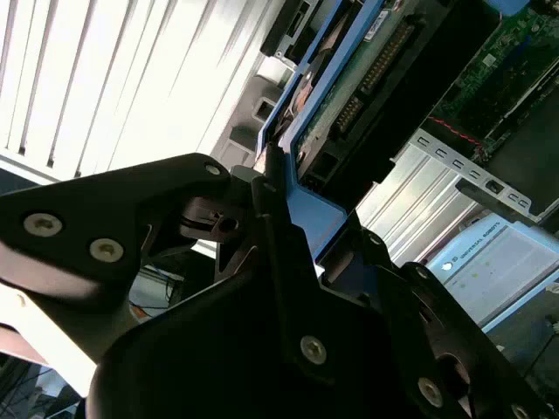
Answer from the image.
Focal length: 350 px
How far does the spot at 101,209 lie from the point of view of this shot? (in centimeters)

7.9 cm

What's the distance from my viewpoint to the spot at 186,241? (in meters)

0.110 m

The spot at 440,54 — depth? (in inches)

4.5 in

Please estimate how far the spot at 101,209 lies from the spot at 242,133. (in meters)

0.406 m

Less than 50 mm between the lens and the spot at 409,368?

no

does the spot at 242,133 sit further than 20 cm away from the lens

yes

